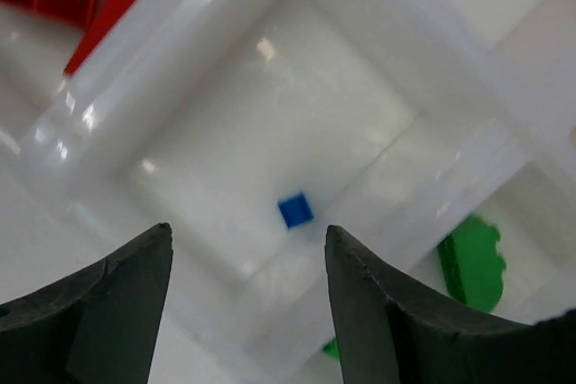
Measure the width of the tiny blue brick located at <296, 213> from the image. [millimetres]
15

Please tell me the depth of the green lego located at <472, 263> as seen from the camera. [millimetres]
212

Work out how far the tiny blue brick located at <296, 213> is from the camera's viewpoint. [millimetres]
236

